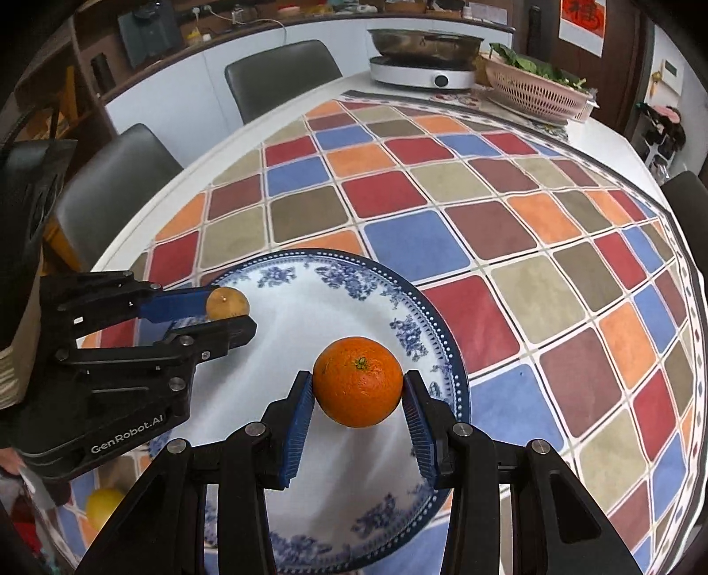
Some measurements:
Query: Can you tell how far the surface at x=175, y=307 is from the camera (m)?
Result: About 0.136 m.
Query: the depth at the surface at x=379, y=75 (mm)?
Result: About 441 mm.
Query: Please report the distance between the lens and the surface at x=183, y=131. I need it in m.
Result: About 0.650 m.
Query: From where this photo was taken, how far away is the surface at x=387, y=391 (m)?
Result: About 0.106 m.
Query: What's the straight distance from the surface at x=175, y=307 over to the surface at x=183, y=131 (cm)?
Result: About 92.8 cm.
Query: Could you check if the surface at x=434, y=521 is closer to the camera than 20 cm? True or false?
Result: True.
